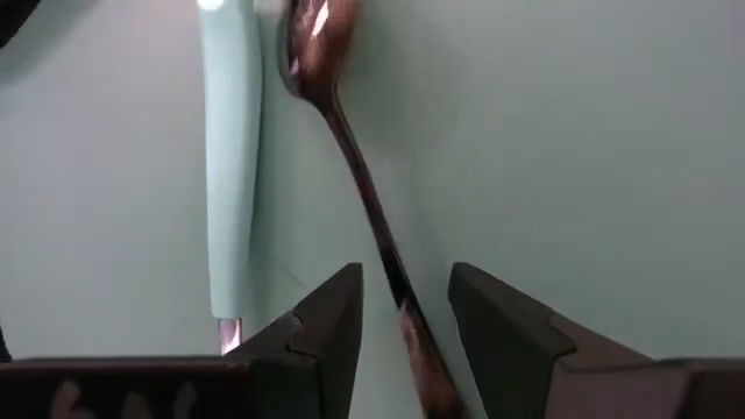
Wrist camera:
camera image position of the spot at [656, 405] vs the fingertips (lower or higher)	lower
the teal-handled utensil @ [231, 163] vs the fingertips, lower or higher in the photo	higher
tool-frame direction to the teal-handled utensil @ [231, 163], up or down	up
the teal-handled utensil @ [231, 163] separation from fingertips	7 centimetres
